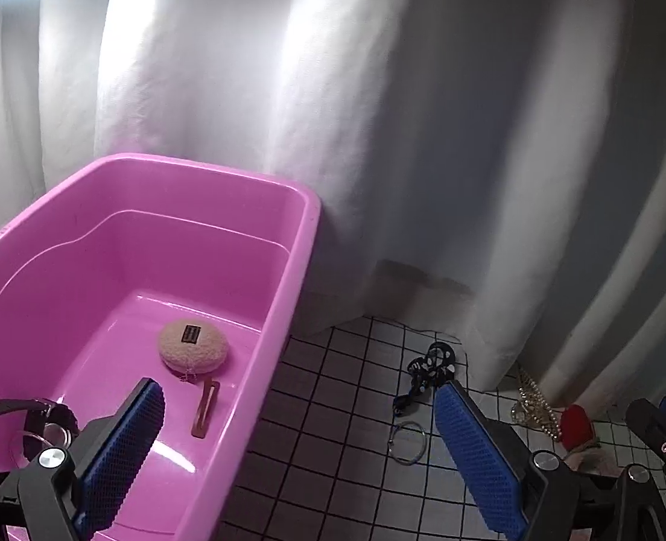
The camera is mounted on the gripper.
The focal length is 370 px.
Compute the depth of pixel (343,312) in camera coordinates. Pixel (343,312) sits about 0.463 m away.
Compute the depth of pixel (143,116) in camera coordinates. Pixel (143,116) sits about 0.318 m away.
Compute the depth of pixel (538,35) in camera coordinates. Pixel (538,35) sits about 0.255 m away.
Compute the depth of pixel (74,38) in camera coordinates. Pixel (74,38) sits about 0.304 m away.
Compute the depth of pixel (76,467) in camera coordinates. Pixel (76,467) sits about 0.059 m away.
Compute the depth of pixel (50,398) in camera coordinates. Pixel (50,398) sits about 0.281 m away.
